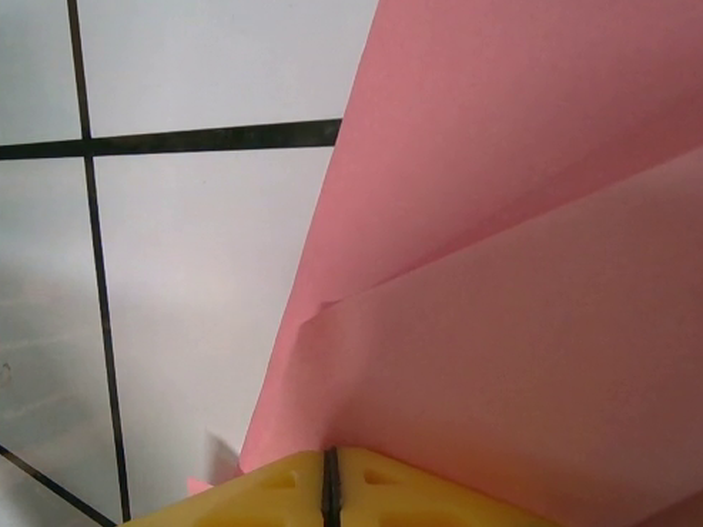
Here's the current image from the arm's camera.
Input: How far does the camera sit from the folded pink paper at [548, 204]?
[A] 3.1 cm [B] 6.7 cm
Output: [B] 6.7 cm
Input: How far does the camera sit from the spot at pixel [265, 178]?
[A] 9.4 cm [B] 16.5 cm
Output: [A] 9.4 cm
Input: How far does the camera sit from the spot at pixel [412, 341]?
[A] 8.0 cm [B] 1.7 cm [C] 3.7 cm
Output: [A] 8.0 cm
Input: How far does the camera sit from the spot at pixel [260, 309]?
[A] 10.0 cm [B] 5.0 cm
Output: [A] 10.0 cm
